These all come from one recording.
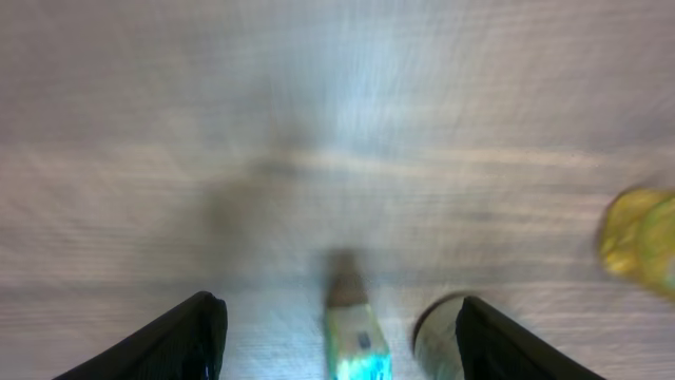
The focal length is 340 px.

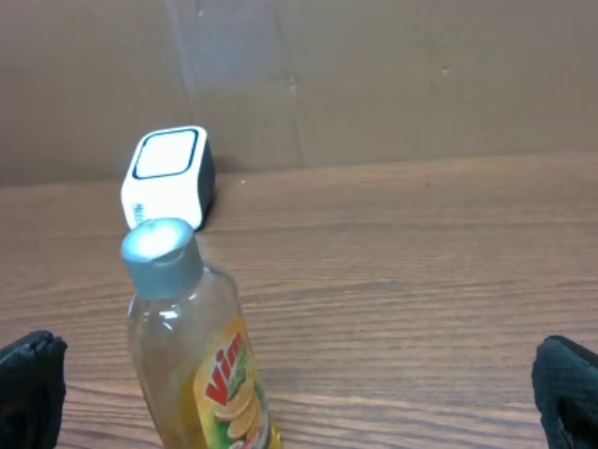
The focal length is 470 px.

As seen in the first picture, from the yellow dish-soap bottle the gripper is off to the left.
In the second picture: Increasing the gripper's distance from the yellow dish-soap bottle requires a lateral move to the right.
